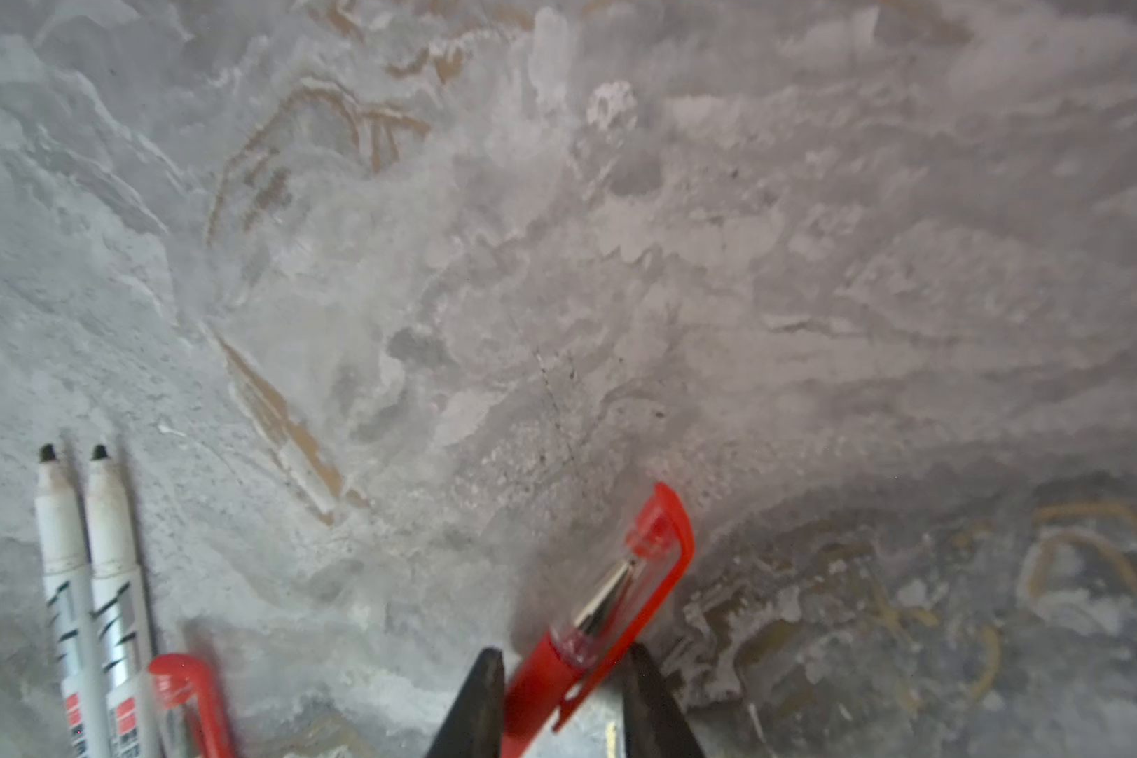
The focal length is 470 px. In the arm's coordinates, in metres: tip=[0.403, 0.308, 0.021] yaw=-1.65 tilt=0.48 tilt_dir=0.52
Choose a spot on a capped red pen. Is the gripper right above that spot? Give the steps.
Capped red pen: pixel (576, 663)
Where the gripper would land: (569, 674)
Offset right in the picture ≈ 0.001 m
Offset up in the picture ≈ 0.003 m
Picture right, in the arm's axes = (cos(yaw), sin(yaw)) = (cos(-1.65), sin(-1.65)) = (-0.079, -0.997)
Picture up, in the arm's axes = (-sin(yaw), cos(yaw)) = (0.997, -0.079)
Move = offset right * picture right + offset up * picture up = 0.001 * (-0.079, -0.997) + 0.003 * (0.997, -0.079) = (0.003, -0.001) m
Target = tip + move = (0.403, 0.308) + (0.003, -0.001) = (0.406, 0.307) m
Length of the move = sqrt(0.003^2 + (-0.001)^2) = 0.003 m
Lined up (within 0.02 m)? 0.003 < 0.02, so yes
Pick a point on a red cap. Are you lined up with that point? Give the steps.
Red cap: pixel (656, 546)
Where the gripper would land: (569, 674)
Offset right in the picture ≈ 0.016 m
Offset up in the picture ≈ 0.025 m
Picture right, in the arm's axes = (cos(yaw), sin(yaw)) = (cos(-1.65), sin(-1.65)) = (-0.079, -0.997)
Picture up, in the arm's axes = (-sin(yaw), cos(yaw)) = (0.997, -0.079)
Move = offset right * picture right + offset up * picture up = 0.016 * (-0.079, -0.997) + 0.025 * (0.997, -0.079) = (0.024, -0.018) m
Target = tip + move = (0.403, 0.308) + (0.024, -0.018) = (0.427, 0.290) m
Length of the move = sqrt(0.024^2 + (-0.018)^2) = 0.030 m
Lined up (within 0.02 m)? 0.030 >= 0.02, so no
